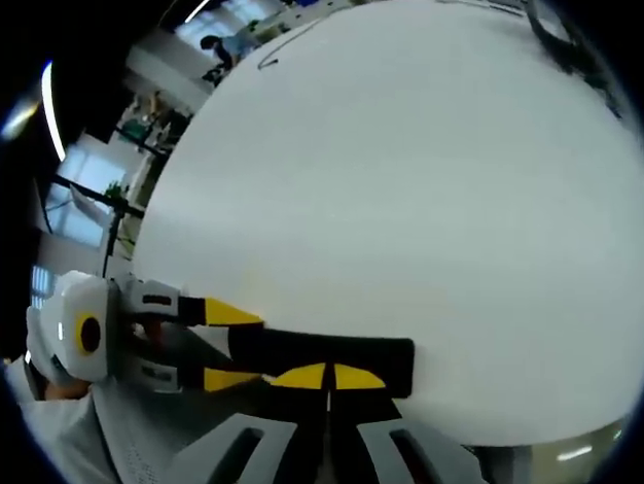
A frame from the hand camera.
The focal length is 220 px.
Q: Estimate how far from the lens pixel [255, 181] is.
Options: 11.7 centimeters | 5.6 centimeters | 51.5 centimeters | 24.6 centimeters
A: 24.6 centimeters
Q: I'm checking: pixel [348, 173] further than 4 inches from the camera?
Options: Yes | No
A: Yes
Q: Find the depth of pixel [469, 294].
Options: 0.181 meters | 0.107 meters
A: 0.107 meters
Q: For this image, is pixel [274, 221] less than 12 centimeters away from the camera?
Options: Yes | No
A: No
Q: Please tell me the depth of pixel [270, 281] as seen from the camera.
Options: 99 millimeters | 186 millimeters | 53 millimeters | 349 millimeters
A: 186 millimeters
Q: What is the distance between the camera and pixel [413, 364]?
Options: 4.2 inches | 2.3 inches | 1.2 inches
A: 4.2 inches
